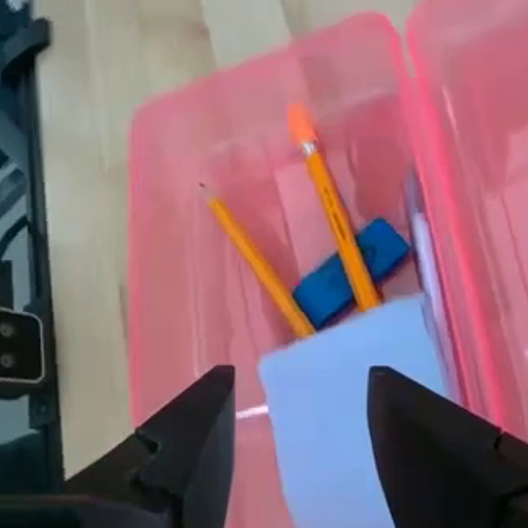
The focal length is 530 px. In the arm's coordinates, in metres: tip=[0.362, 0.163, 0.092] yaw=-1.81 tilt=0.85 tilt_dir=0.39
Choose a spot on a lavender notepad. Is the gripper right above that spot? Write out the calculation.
Lavender notepad: at (351, 413)
Spot straight below the gripper: (441, 414)
Error right in the picture ≈ -0.025 m
Error up in the picture ≈ 0.000 m
Picture right, in the arm's axes = (cos(yaw), sin(yaw)) = (cos(-1.81), sin(-1.81)) = (-0.237, -0.972)
Picture up, in the arm's axes = (-sin(yaw), cos(yaw)) = (0.972, -0.237)
Move = error right * picture right + error up * picture up = -0.025 * (-0.237, -0.972) + 0.000 * (0.972, -0.237) = (0.006, 0.024) m
New position = tip + move = (0.362, 0.163) + (0.006, 0.024) = (0.368, 0.187) m
Length of the move = sqrt(0.006^2 + 0.024^2) = 0.025 m
Lined up (within 0.02 m)? 0.025 >= 0.02, so no
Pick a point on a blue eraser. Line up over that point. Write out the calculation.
Blue eraser: at (385, 249)
Spot straight below the gripper: (441, 414)
Error right in the picture ≈ -0.013 m
Error up in the picture ≈ 0.064 m
Picture right, in the arm's axes = (cos(yaw), sin(yaw)) = (cos(-1.81), sin(-1.81)) = (-0.237, -0.972)
Picture up, in the arm's axes = (-sin(yaw), cos(yaw)) = (0.972, -0.237)
Move = error right * picture right + error up * picture up = -0.013 * (-0.237, -0.972) + 0.064 * (0.972, -0.237) = (0.065, -0.003) m
New position = tip + move = (0.362, 0.163) + (0.065, -0.003) = (0.427, 0.160) m
Length of the move = sqrt(0.065^2 + (-0.003)^2) = 0.065 m
Lined up before moving (within 0.02 m)? 0.065 >= 0.02, so no
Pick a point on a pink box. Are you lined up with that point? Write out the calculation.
Pink box: at (278, 98)
Spot straight below the gripper: (441, 414)
Error right in the picture ≈ -0.065 m
Error up in the picture ≈ 0.159 m
Picture right, in the arm's axes = (cos(yaw), sin(yaw)) = (cos(-1.81), sin(-1.81)) = (-0.237, -0.972)
Picture up, in the arm's axes = (-sin(yaw), cos(yaw)) = (0.972, -0.237)
Move = error right * picture right + error up * picture up = -0.065 * (-0.237, -0.972) + 0.159 * (0.972, -0.237) = (0.170, 0.025) m
New position = tip + move = (0.362, 0.163) + (0.170, 0.025) = (0.532, 0.188) m
Length of the move = sqrt(0.170^2 + 0.025^2) = 0.172 m
Lined up (within 0.02 m)? 0.172 >= 0.02, so no
